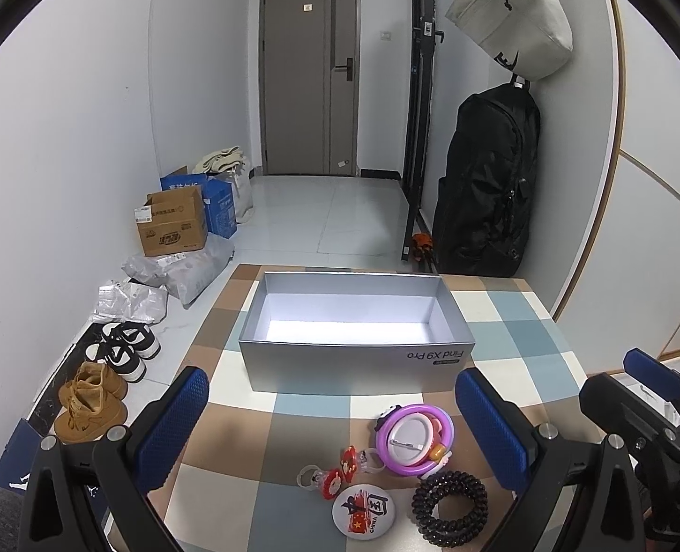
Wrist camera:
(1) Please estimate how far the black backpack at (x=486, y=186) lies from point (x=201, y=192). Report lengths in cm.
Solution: ~110.4cm
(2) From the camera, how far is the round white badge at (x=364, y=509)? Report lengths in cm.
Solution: ~14.3cm
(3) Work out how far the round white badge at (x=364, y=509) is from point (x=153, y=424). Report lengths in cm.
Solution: ~15.4cm
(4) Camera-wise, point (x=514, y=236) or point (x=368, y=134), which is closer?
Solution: point (x=514, y=236)
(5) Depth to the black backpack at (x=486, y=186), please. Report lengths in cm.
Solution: ~47.0cm
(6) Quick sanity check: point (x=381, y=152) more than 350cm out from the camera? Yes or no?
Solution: no
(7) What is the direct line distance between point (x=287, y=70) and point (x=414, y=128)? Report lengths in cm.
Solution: ~117.8cm
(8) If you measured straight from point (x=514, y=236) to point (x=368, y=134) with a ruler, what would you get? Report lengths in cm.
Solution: ~210.1cm
